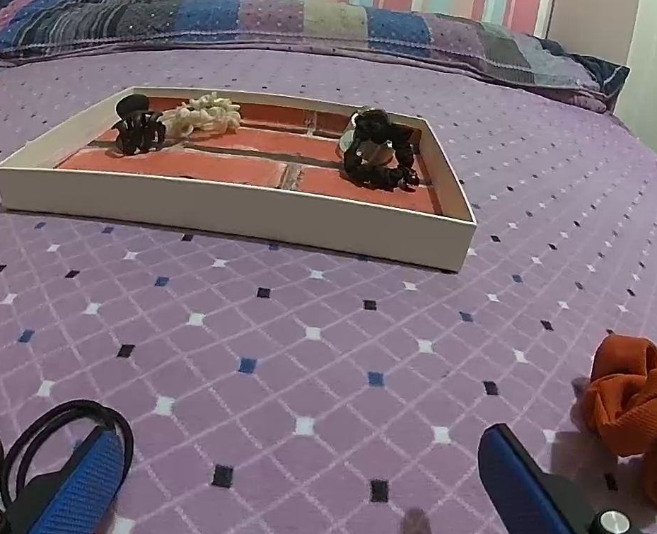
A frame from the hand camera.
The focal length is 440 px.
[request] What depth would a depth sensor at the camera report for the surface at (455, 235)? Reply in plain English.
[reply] Roughly 24.9 centimetres.
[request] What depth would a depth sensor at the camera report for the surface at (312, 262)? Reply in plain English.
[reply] Roughly 24.4 centimetres.
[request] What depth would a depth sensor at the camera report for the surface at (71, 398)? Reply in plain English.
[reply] Roughly 14.2 centimetres.
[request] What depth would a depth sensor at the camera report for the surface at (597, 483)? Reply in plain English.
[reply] Roughly 14.0 centimetres.
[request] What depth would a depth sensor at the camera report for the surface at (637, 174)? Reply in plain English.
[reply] Roughly 58.6 centimetres.
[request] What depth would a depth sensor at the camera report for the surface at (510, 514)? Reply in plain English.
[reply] Roughly 8.3 centimetres.
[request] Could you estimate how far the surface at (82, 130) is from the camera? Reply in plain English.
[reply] About 35.2 centimetres.
